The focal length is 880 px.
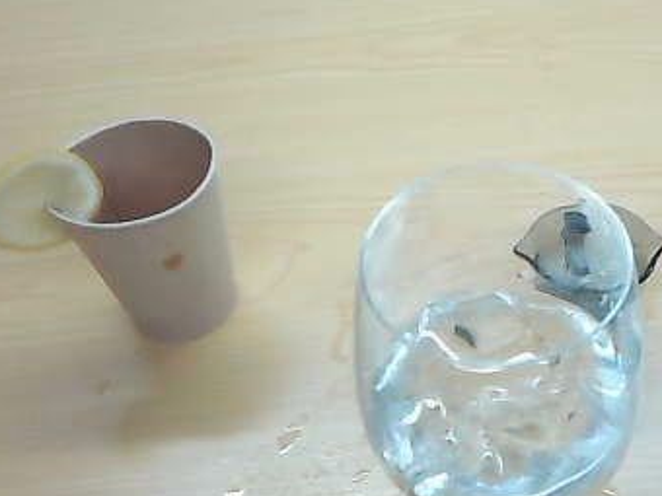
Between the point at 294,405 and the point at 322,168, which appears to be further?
the point at 322,168

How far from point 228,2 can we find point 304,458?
40.4cm

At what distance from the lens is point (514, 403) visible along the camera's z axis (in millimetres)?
229

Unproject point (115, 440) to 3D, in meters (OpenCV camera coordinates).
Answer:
(-0.098, 0.089, 0.430)

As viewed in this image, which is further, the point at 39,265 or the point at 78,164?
the point at 39,265

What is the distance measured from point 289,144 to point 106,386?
0.190 meters

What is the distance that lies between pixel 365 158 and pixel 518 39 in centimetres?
15.7

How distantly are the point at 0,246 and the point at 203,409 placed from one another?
4.53 inches

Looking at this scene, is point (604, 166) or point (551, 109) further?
point (551, 109)

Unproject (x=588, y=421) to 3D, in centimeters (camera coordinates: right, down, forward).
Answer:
(6.8, 4.6, 22.8)

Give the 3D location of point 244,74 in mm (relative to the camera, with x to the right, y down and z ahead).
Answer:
(-58, -119, 622)

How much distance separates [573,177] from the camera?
1.664ft

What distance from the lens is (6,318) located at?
19.51 inches

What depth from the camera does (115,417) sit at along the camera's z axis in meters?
0.439

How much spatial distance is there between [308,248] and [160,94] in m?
0.187

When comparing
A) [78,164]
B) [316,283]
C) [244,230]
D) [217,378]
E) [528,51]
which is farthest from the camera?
[528,51]

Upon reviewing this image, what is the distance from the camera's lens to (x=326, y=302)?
1.540ft

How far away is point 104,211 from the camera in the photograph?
444 millimetres

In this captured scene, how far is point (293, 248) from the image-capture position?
0.501 m

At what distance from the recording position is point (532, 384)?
23.0 cm

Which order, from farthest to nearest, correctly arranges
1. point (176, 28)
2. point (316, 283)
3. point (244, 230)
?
point (176, 28) → point (244, 230) → point (316, 283)

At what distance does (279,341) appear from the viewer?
45.6 centimetres

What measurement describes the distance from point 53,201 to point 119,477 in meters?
0.126
